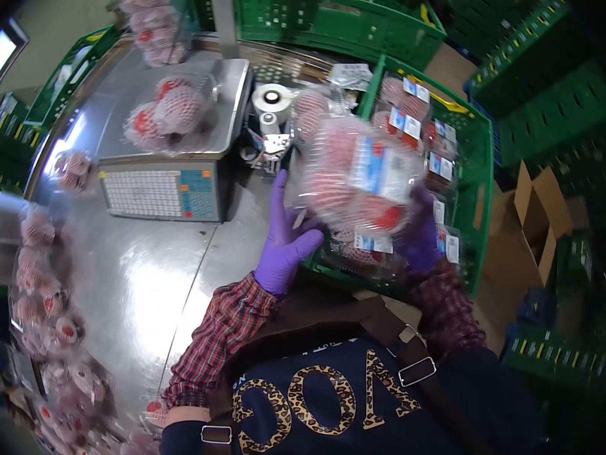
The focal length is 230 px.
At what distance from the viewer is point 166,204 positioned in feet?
1.471

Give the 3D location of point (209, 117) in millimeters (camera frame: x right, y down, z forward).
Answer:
(-170, -202, 367)

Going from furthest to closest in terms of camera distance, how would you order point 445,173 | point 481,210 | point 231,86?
point 445,173
point 481,210
point 231,86

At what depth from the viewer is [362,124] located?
25.3cm

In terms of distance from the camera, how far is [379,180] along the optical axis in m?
0.253

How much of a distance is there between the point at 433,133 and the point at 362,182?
54.7 centimetres

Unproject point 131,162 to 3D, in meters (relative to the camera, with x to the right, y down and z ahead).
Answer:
(-0.358, -0.140, 0.377)

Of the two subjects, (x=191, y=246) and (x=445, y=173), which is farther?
(x=445, y=173)

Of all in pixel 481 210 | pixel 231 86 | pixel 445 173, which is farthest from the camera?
pixel 445 173

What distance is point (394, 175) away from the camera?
259 mm

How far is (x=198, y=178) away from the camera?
0.422 meters

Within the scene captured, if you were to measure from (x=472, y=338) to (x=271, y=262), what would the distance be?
1.032ft

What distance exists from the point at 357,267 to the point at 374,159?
28.2 cm

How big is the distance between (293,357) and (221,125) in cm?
39.9

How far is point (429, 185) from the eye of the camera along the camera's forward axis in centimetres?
62.1

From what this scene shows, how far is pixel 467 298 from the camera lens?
11.82 inches

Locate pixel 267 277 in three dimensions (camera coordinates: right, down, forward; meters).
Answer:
(-0.041, 0.057, 0.263)

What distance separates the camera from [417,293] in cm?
31.0

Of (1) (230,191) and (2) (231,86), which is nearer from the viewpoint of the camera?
(2) (231,86)

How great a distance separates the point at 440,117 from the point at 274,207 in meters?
0.660

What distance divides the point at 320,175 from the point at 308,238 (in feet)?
0.273

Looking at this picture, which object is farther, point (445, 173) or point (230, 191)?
point (445, 173)

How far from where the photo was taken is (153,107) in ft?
0.949
